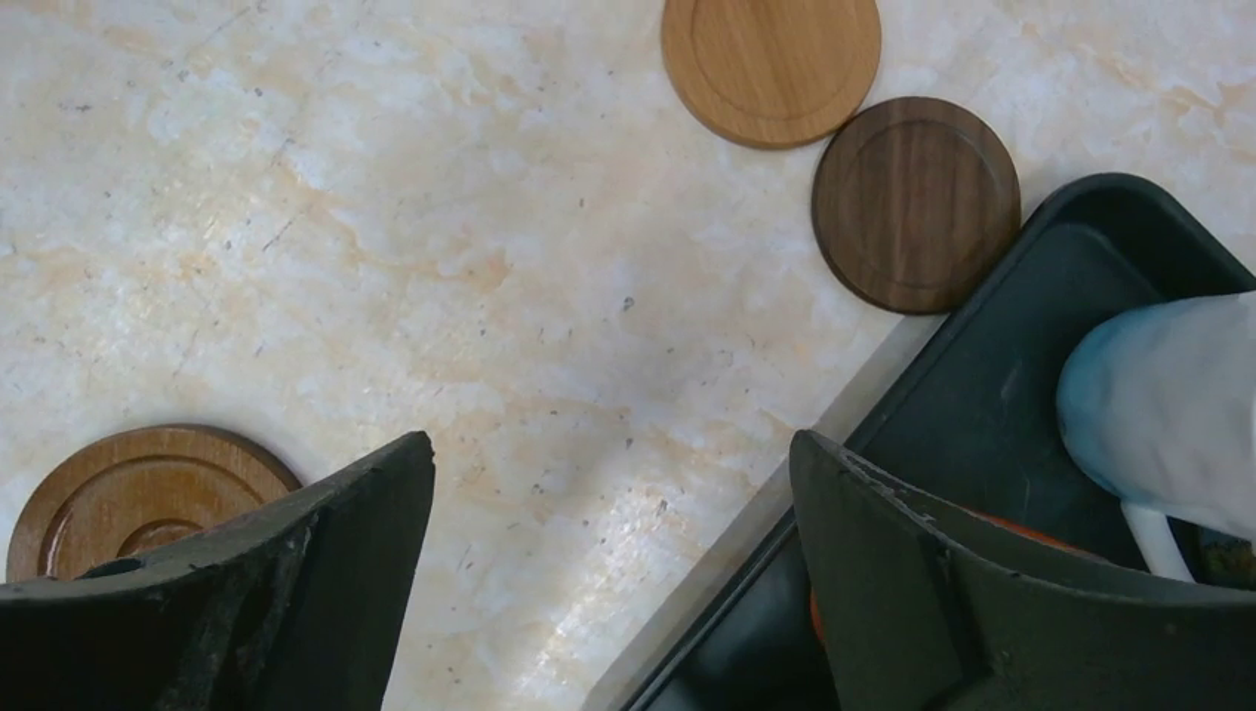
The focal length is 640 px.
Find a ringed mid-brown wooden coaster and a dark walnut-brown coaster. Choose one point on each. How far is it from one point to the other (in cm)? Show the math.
Ringed mid-brown wooden coaster: pixel (141, 496), depth ~ 23.7 cm
Dark walnut-brown coaster: pixel (916, 203), depth ~ 26.6 cm
Difference in the image plane ~ 32.5 cm
Depth difference = 26.6 - 23.7 = 2.9 cm
Distance = sqrt(difference in the image plane**2 + depth difference**2) = sqrt(32.5**2 + 2.9**2) = 32.6 cm
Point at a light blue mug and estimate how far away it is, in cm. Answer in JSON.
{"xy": [1170, 400], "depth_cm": 21.5}
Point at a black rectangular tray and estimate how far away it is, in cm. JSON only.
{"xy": [978, 400], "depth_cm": 27.2}
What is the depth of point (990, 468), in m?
0.27
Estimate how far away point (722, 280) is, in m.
0.26
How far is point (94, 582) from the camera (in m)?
0.07
